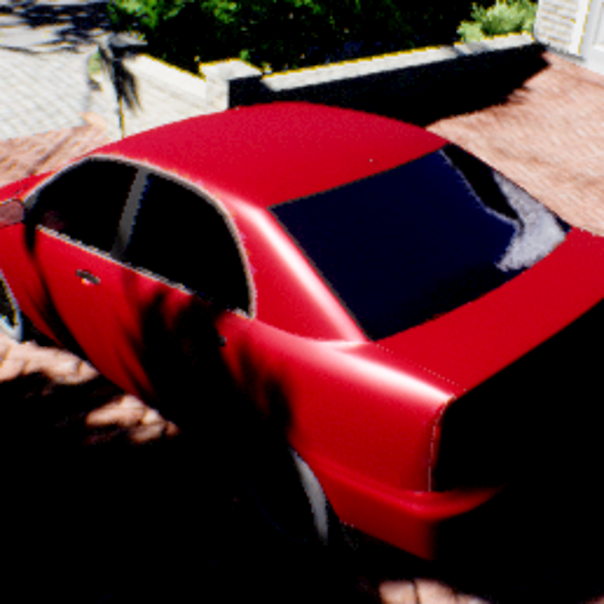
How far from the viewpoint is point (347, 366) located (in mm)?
2883

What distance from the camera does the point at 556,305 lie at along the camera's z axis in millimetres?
3002

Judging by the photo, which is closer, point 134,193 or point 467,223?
point 467,223

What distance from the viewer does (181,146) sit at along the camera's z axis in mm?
3975

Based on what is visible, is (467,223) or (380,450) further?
(467,223)

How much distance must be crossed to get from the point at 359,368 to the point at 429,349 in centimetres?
27

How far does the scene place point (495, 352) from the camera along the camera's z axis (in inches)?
109

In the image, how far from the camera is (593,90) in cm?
976

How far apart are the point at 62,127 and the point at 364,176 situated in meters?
8.40

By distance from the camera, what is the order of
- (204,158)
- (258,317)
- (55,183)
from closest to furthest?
(258,317) → (204,158) → (55,183)

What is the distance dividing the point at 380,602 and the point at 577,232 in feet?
6.40

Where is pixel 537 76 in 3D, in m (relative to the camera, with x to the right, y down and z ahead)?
(3.40, -3.27, 10.18)

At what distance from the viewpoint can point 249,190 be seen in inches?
134

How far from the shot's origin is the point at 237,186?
3.44m

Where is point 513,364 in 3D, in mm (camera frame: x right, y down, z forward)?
(800, 228, 2731)

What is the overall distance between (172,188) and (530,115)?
7.00 metres

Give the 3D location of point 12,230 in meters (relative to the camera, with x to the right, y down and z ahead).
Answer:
(-1.72, -0.46, 4.94)

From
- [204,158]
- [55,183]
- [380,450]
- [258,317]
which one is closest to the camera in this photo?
[380,450]

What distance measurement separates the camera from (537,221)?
3575 mm

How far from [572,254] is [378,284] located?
3.36 feet

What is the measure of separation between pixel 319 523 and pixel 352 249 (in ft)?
3.77

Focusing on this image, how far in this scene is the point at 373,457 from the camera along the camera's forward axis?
285 centimetres

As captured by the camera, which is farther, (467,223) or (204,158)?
(204,158)
